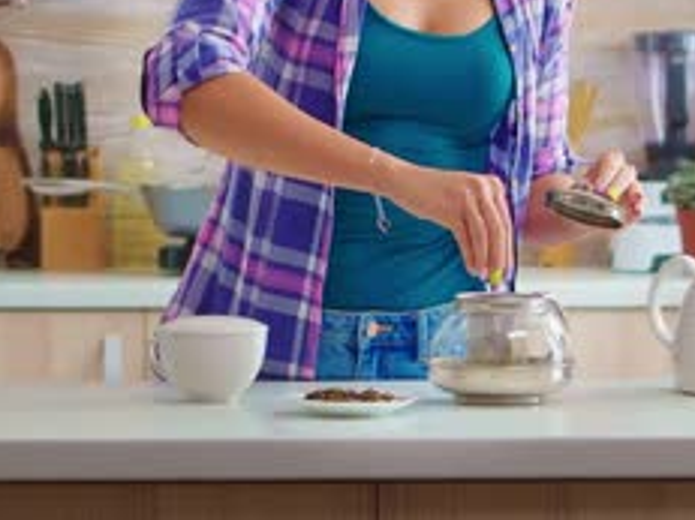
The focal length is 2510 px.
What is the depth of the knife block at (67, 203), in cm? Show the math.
Edge pixels: (91, 151), (100, 272)
True span ~ 21.7 cm
Span in pixels = sqrt((100 - 91)**2 + (272 - 151)**2) = 121 px
Distance from the camera = focal length * true span / span in pixels = 2510 * 21.7 / 121 = 450.1 cm
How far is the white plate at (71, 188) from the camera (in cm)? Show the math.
Edge pixels: (26, 186), (129, 189)
True span ~ 18.1 cm
Span in pixels = sqrt((129 - 26)**2 + (189 - 186)**2) = 103 px
Distance from the camera = focal length * true span / span in pixels = 2510 * 18.1 / 103 = 441.1 cm
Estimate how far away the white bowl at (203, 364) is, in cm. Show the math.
Edge pixels: (154, 355), (264, 355)
True span ~ 10.3 cm
Span in pixels = 264 - 154 = 110 px
Distance from the camera = focal length * true span / span in pixels = 2510 * 10.3 / 110 = 235.0 cm
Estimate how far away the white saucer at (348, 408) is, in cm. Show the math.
Edge pixels: (295, 407), (412, 405)
True span ~ 10.4 cm
Span in pixels = sqrt((412 - 295)**2 + (407 - 405)**2) = 117 px
Distance from the camera = focal length * true span / span in pixels = 2510 * 10.4 / 117 = 223.1 cm
